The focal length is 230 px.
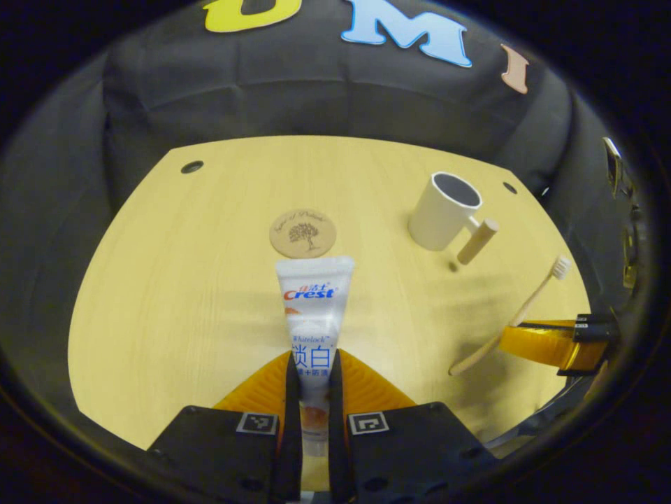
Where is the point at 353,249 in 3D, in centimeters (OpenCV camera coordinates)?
(2.7, -0.4, 33.5)

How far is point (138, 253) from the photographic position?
11.37 inches

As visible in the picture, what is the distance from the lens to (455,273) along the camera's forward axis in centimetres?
32.2

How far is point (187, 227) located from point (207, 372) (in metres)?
0.28

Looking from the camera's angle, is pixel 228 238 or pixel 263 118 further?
pixel 263 118

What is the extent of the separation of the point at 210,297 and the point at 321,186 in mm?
313

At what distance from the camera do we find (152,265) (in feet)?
0.92

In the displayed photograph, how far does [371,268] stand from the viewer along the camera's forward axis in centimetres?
31.6

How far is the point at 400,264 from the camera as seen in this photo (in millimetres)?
325

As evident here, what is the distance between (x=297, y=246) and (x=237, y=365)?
0.20 metres

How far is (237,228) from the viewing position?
0.35m

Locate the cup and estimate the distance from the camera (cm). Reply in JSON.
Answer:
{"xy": [444, 211], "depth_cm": 28.0}

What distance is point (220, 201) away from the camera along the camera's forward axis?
0.39 metres

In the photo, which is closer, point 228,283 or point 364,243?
point 228,283

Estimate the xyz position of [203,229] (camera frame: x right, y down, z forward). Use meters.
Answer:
(-0.227, -0.046, 0.339)

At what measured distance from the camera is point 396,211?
40.2cm

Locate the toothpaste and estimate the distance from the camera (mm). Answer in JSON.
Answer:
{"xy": [312, 308], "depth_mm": 121}

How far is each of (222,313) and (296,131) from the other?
70.5cm
